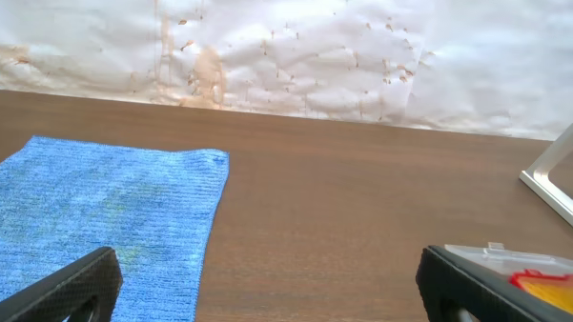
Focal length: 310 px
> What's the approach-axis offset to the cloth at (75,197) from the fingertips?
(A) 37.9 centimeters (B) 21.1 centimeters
(B)
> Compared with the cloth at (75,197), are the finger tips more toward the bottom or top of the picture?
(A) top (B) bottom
(B)
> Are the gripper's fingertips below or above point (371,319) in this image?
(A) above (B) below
(A)
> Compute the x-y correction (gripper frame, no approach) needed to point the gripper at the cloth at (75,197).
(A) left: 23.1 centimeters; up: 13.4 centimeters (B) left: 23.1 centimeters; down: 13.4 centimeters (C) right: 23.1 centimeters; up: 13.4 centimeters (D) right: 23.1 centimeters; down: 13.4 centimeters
(B)
